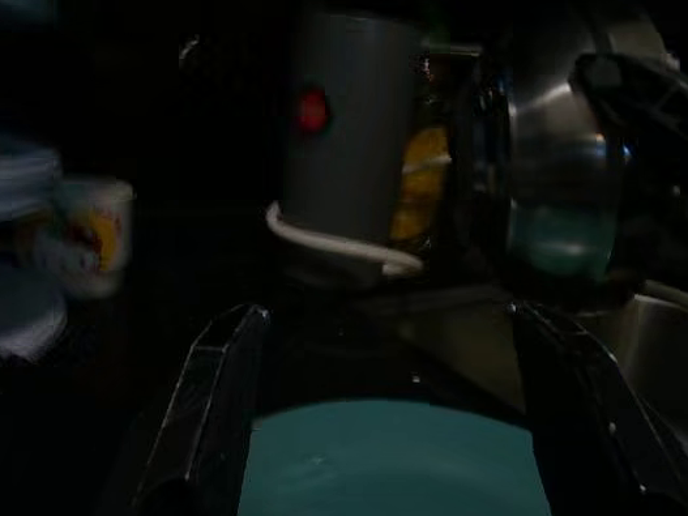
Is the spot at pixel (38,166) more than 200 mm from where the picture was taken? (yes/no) Yes.
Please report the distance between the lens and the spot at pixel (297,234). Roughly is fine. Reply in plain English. The depth is 476 mm.
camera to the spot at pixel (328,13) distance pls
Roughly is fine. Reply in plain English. It's 442 mm away.
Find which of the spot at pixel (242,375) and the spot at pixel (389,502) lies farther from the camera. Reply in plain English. That's the spot at pixel (389,502).
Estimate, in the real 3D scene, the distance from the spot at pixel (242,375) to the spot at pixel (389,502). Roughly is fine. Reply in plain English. My estimate is 169 mm.
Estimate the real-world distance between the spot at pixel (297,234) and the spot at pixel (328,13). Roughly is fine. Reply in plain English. Approximately 188 mm.
